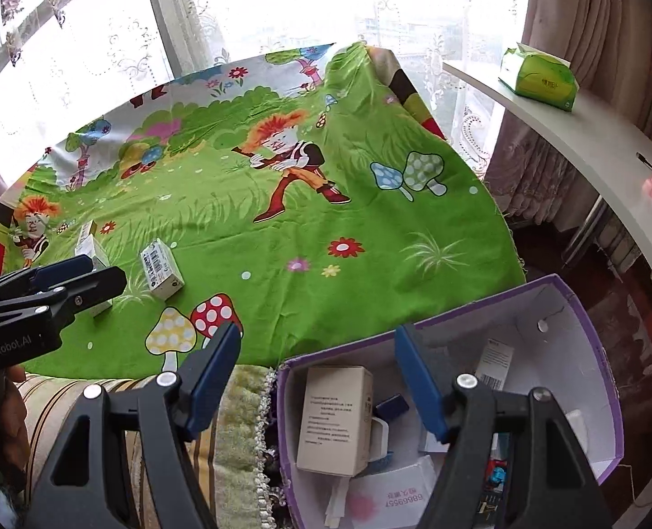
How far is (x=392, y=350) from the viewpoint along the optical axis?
0.829ft

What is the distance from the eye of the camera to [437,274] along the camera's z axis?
0.246 m

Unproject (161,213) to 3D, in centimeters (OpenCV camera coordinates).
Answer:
(-24.7, -7.4, 36.0)

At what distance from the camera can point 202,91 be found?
487 millimetres

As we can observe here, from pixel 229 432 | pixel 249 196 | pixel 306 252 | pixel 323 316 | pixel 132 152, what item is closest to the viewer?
pixel 229 432

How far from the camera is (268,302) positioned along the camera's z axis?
0.255 m

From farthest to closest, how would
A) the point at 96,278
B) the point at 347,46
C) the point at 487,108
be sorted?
the point at 487,108 → the point at 347,46 → the point at 96,278

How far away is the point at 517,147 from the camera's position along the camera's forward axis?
2.202 feet

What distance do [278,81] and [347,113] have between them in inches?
9.37

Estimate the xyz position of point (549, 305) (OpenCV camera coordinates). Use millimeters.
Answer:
(257, 50, 241)

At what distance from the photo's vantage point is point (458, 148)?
2.659ft

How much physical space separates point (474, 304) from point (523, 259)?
0.951 m

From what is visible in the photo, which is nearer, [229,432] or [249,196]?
[229,432]

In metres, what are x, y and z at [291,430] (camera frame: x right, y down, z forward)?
(-0.027, 0.135, 0.196)

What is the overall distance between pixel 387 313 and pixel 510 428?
0.176 metres

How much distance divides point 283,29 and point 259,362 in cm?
66.2

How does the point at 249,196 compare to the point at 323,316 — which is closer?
the point at 323,316

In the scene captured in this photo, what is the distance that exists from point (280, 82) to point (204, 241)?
0.391m

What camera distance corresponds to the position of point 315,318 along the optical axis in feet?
0.775

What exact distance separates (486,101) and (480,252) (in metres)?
0.728

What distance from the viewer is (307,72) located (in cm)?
48.1

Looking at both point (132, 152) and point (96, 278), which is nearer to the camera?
point (96, 278)

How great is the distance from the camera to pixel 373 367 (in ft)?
0.914
